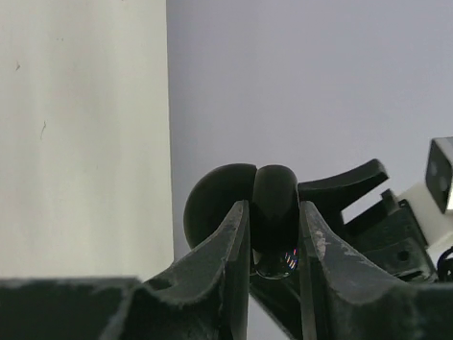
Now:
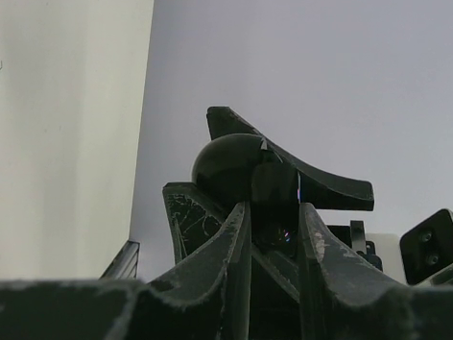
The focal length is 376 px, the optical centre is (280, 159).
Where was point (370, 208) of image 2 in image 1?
moved
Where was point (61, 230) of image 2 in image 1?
[111, 258]
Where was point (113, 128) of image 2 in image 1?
[146, 166]
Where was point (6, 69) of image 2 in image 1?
[50, 130]
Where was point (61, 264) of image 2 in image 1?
hidden
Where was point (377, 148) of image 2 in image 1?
[393, 151]
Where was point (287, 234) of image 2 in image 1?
moved
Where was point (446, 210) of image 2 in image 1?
moved
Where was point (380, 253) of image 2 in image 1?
moved
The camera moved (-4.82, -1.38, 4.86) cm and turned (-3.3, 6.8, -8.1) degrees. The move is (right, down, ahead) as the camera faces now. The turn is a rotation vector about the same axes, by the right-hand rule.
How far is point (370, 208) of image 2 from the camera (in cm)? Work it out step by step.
In image 1: it moved, so can't triangulate
Depth by eye ≈ 24.6 cm
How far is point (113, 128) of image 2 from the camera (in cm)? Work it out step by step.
In image 1: (146, 166)
Lens distortion: small
With the camera's turn undone = (146, 166) rotated by (3.3, -6.8, 8.1) degrees = (95, 121)
Shift in x = 95 - 113 = -18 px
Pixels from centre = 95 - 280 = -185 px
Depth = (focal length · move right - pixels from centre · move ahead) / shift = (376 · (-4.82) - (-185) · 4.86) / (-18) = (-1812.32 - (-899.1)) / (-18) = -913.22 / (-18) = 50.7 cm
